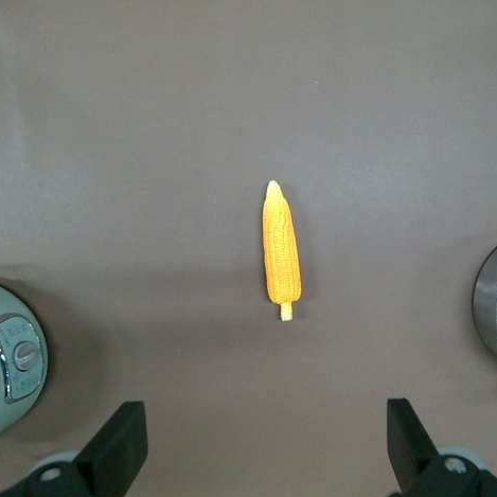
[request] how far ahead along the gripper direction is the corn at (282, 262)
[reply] around 43.1 cm
